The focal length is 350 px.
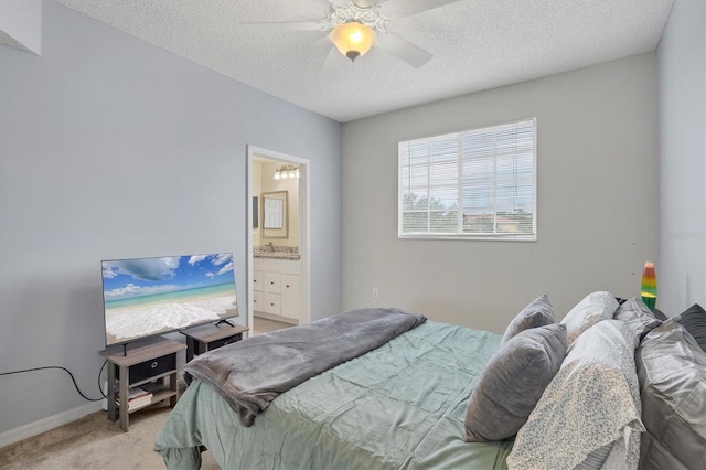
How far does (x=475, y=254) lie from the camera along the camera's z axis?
3.67m

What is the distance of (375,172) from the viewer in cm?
445

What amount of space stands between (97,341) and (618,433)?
3.02 m

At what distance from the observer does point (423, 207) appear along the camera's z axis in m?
4.14

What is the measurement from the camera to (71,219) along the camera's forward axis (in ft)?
7.84

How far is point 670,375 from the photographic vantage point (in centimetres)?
96

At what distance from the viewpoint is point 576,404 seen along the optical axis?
0.98 m

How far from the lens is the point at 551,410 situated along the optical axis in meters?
1.03

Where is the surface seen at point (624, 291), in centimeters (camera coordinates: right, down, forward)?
(233, 49, 297)

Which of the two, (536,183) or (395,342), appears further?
(536,183)

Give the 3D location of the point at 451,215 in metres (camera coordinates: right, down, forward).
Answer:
(1.12, -0.22, 3.93)

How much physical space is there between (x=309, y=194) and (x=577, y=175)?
281 cm

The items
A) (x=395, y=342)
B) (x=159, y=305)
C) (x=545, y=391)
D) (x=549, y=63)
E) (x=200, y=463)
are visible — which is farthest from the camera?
(x=549, y=63)

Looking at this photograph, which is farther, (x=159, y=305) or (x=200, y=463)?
(x=159, y=305)

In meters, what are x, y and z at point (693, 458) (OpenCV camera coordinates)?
(0.79, 0.52, 0.81)

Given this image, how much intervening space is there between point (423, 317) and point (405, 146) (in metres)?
2.34

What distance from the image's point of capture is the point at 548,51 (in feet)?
9.26

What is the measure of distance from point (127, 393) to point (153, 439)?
347 millimetres

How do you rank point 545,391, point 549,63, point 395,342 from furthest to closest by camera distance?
point 549,63 → point 395,342 → point 545,391

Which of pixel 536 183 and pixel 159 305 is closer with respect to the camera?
pixel 159 305

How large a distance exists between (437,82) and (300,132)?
1659 millimetres

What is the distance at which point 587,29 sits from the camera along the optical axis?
2.52 metres

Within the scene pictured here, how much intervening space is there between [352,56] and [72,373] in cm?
283
